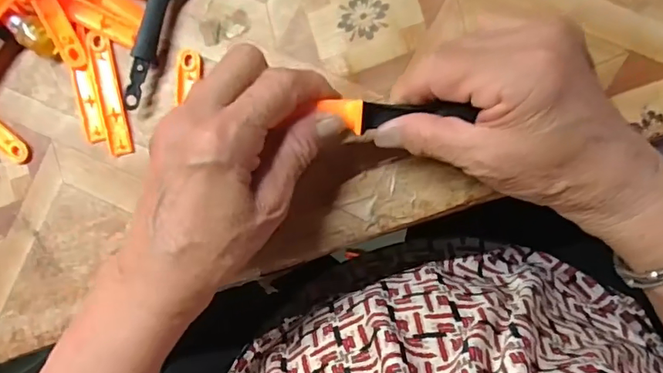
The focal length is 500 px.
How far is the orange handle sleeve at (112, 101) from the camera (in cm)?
31.1
